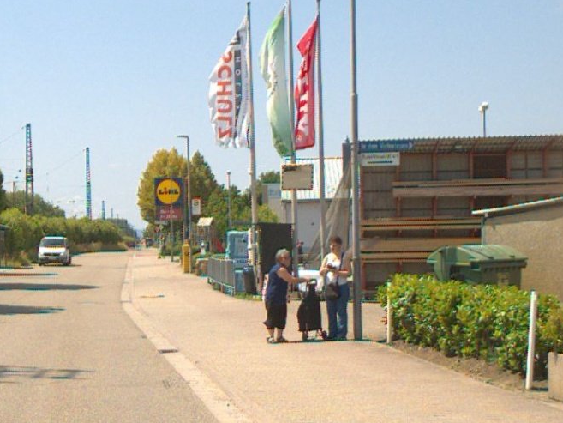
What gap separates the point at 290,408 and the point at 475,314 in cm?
518

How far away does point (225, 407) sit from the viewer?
13.7 metres

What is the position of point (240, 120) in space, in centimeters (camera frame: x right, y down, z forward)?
(-121, -251, 4045)

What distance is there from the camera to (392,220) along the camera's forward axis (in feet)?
180

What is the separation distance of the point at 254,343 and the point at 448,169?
3517cm

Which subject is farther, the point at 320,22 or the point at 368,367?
the point at 320,22

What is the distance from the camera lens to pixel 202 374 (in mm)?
17213

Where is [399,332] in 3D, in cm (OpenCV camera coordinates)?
(184, 183, 2239)

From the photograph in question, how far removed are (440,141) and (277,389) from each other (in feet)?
131

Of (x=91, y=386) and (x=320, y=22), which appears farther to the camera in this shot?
(x=320, y=22)

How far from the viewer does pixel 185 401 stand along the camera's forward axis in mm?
14121

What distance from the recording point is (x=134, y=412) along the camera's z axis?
13171 millimetres

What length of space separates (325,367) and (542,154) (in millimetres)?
39633

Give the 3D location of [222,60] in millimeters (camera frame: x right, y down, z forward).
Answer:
(-1732, -4189, 40574)

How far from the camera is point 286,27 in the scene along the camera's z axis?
1519 inches

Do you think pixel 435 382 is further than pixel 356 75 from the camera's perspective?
No

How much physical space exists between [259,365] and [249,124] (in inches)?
902

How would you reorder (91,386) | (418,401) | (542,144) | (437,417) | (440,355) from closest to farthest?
(437,417)
(418,401)
(91,386)
(440,355)
(542,144)

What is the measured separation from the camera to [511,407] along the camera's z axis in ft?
43.9

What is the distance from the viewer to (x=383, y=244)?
55.1 meters

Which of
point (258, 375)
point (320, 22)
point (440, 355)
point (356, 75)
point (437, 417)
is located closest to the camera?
point (437, 417)

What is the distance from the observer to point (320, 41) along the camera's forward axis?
133 feet

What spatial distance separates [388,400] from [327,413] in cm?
129
